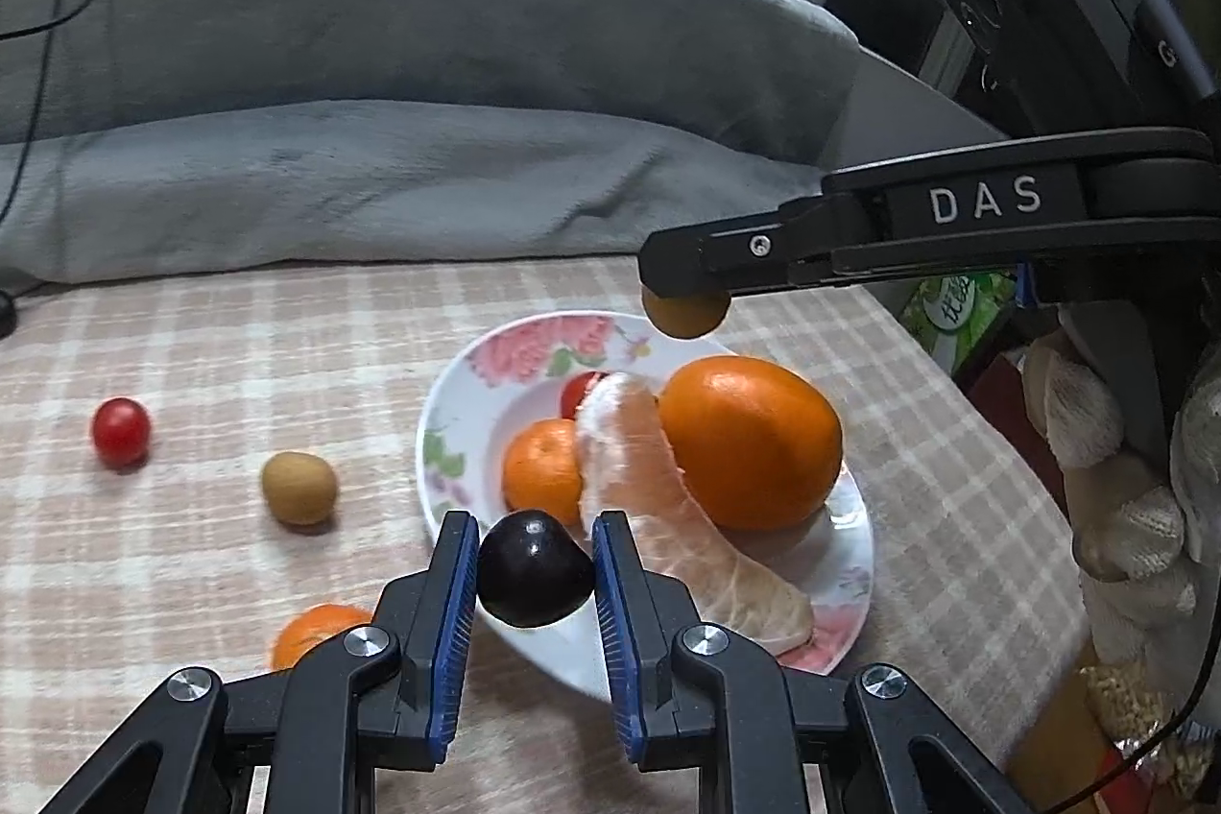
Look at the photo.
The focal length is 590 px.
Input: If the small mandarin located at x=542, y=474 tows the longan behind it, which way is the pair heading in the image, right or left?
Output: right
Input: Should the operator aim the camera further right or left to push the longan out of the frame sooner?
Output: right
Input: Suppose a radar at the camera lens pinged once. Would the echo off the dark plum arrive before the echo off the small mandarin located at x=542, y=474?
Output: yes
